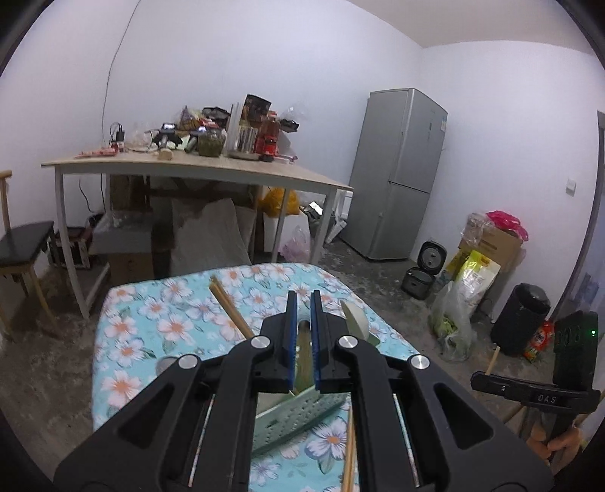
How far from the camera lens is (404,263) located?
2.195 metres

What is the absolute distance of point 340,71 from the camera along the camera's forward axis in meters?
1.802

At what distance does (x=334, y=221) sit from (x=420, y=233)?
3.161 feet

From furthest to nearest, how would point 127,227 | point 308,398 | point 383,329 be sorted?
point 127,227
point 383,329
point 308,398

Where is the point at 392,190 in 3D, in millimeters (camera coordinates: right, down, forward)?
(745, -421, 1823)

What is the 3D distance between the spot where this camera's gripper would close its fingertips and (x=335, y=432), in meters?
0.249

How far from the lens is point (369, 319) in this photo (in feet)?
1.576

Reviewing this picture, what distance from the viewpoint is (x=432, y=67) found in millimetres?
1857

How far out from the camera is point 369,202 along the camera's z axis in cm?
205.3

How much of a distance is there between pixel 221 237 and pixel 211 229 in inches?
3.67

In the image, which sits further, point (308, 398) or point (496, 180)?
point (496, 180)

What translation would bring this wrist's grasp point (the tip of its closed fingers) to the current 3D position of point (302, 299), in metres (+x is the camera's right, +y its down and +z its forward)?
(-0.003, 0.095, 0.379)

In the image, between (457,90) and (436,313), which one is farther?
(457,90)

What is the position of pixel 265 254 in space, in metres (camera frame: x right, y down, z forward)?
(-0.280, 0.094, 1.667)

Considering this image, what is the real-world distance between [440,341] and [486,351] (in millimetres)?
435

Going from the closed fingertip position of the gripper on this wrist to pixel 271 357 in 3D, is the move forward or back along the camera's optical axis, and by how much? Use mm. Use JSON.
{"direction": "back", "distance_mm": 55}

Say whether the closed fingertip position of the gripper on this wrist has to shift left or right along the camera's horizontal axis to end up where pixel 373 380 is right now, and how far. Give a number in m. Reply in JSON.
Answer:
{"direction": "right", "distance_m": 0.021}

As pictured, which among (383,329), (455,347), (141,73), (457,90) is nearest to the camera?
(383,329)

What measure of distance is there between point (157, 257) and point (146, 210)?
0.842 ft

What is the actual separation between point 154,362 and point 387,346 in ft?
1.371

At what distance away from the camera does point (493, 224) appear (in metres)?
1.275

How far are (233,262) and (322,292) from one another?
93.9 centimetres

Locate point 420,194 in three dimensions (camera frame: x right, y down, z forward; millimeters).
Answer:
(1112, -441, 1989)

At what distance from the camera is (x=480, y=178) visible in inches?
62.46

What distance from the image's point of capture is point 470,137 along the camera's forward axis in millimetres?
1629

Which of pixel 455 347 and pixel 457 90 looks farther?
pixel 457 90

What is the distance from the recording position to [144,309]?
1.136ft
